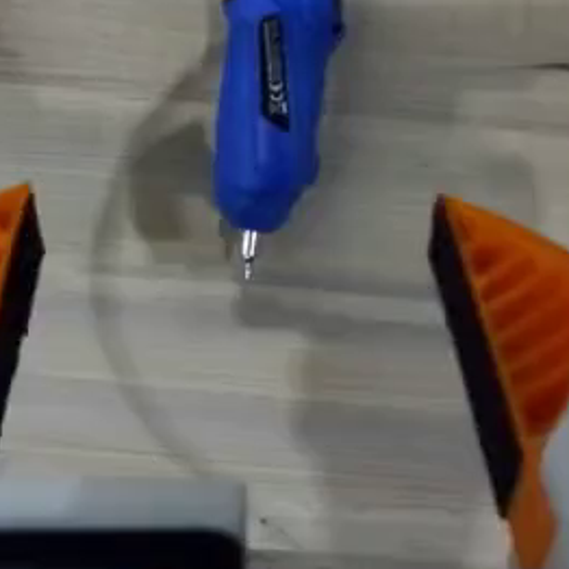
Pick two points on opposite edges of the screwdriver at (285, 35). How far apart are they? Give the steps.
Physical span: about 4.9 cm
Edge pixels: (226, 30), (336, 40)
Span in the image = sqrt((336 - 226)^2 + (40 - 30)^2) = 110 px
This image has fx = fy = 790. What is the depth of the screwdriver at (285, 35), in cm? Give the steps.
Depth = focal length * physical span / span in the image = 790 * 4.9 / 110 = 35.2 cm
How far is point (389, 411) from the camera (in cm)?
40.4
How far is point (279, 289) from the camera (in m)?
0.397
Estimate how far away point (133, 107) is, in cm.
38.5
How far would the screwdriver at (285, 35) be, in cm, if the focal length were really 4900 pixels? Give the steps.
Depth = focal length * physical span / span in the image = 4900 * 4.9 / 110 = 218.3 cm
